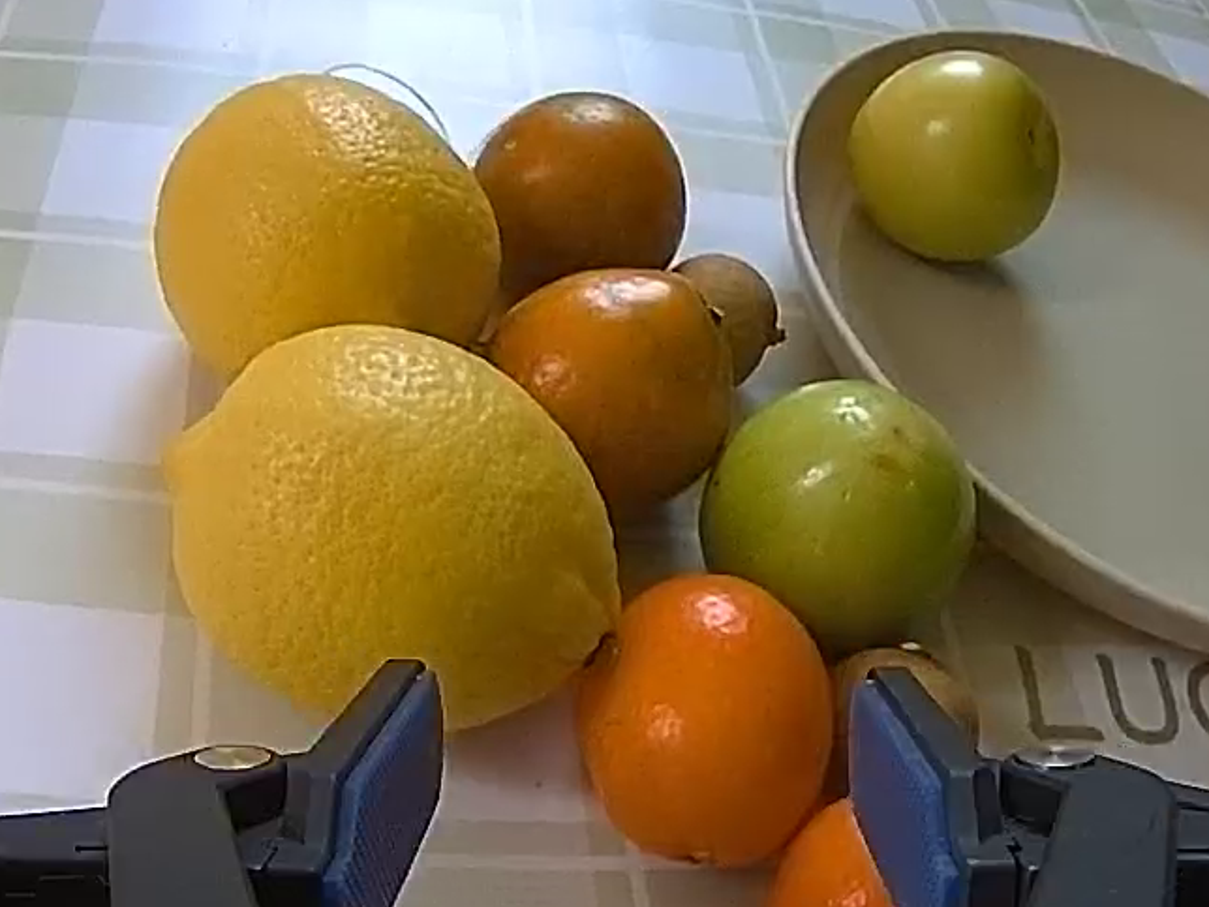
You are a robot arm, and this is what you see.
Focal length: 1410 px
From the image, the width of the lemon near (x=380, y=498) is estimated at 59 mm.
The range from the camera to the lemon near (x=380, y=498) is 174 mm.
